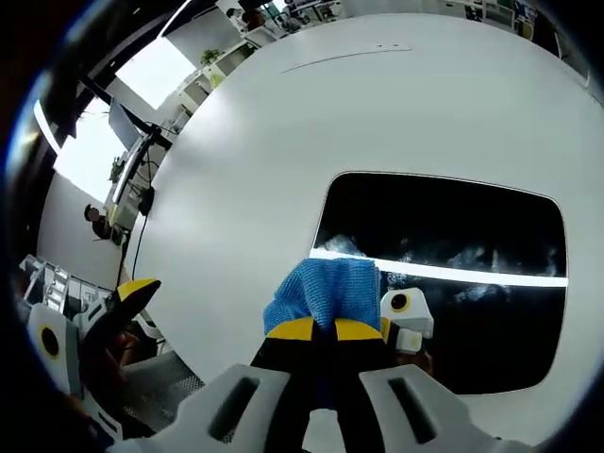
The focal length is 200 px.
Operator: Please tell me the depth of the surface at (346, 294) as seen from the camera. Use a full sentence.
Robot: The camera sees the surface at (346, 294) at a depth of 10.7cm.
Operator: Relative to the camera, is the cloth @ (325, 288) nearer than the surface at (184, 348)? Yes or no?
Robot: yes
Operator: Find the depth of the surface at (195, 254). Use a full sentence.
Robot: The surface at (195, 254) has a depth from the camera of 22.9cm.
